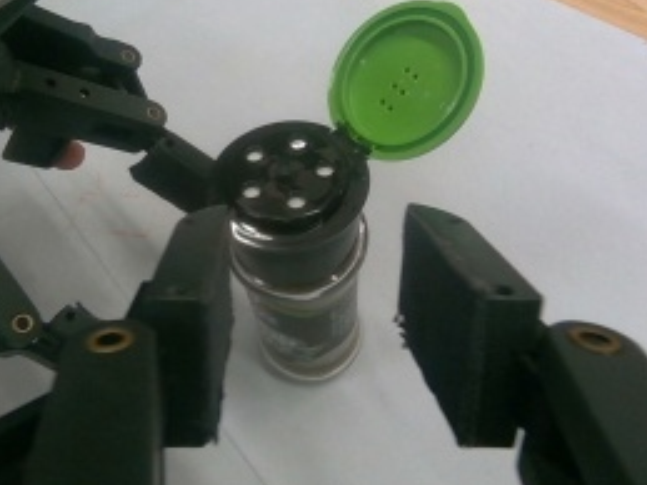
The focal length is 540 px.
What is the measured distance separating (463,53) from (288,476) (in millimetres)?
150

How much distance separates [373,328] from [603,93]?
17.5cm

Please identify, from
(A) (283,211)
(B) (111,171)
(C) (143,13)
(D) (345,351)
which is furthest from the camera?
(C) (143,13)

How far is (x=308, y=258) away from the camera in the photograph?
132 millimetres

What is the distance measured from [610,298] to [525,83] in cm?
12.3

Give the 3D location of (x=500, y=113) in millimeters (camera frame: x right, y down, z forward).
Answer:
(89, -65, 281)

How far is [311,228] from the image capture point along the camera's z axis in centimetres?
12.8

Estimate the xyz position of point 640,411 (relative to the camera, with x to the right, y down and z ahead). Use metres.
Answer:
(0.032, 0.017, 0.060)

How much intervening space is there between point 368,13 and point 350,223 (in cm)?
24.5

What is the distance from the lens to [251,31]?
0.328m

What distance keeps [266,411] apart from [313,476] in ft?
0.094

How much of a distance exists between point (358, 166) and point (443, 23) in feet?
0.129

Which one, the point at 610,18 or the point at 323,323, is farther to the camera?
the point at 610,18

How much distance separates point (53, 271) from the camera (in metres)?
0.241

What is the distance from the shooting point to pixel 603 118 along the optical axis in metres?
0.277

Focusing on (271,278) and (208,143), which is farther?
(208,143)

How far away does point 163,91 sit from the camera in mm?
303

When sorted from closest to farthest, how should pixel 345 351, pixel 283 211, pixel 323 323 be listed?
pixel 283 211, pixel 323 323, pixel 345 351

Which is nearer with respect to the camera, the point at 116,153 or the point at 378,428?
the point at 378,428

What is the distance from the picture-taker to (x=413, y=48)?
136 millimetres

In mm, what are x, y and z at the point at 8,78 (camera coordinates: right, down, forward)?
(-85, -44, 137)

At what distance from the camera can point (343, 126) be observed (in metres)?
0.140

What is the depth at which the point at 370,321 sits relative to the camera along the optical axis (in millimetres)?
225
